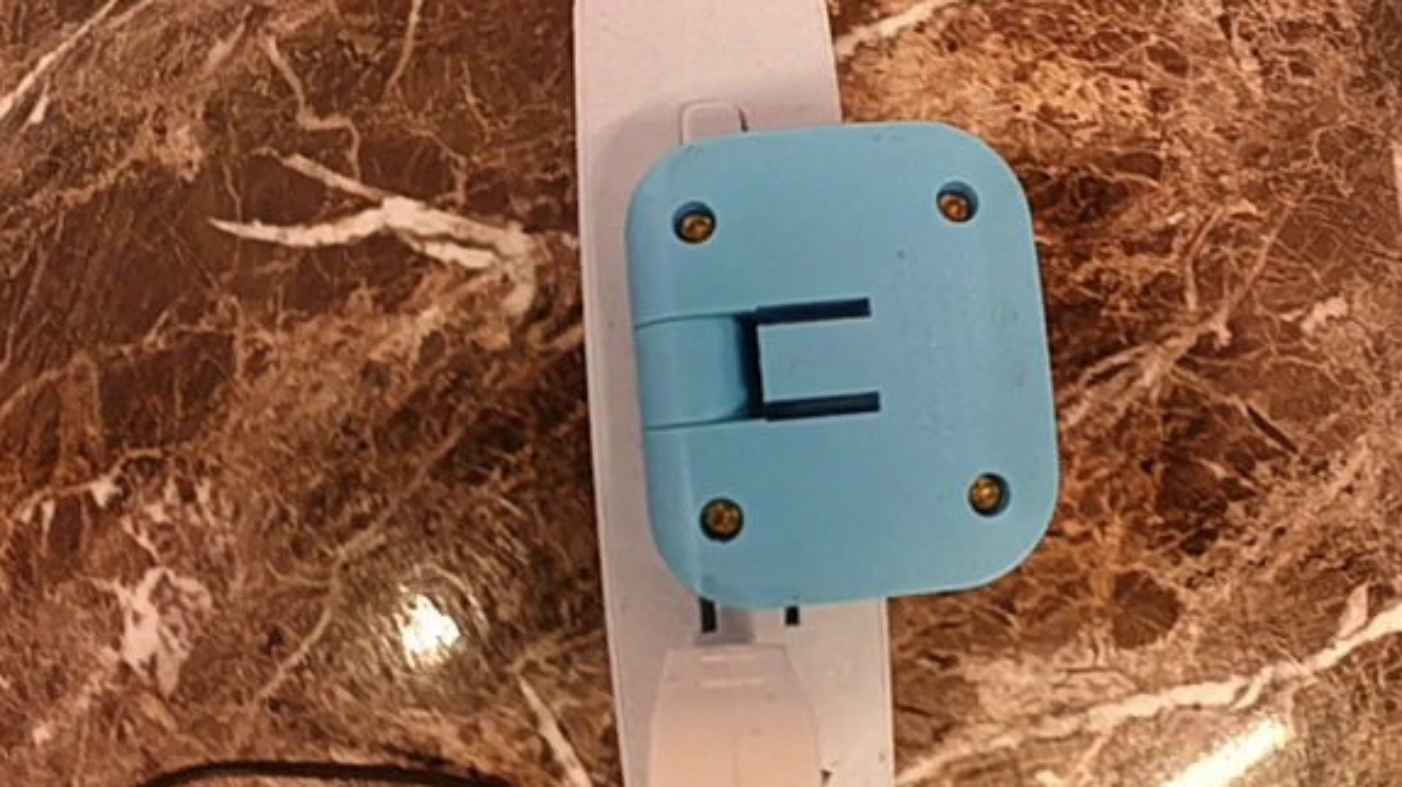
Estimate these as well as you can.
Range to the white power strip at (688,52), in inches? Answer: about 5 in
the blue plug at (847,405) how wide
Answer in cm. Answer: about 5 cm
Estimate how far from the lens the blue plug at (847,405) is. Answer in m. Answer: about 0.11 m
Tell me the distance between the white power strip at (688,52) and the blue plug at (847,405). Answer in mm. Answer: about 62 mm
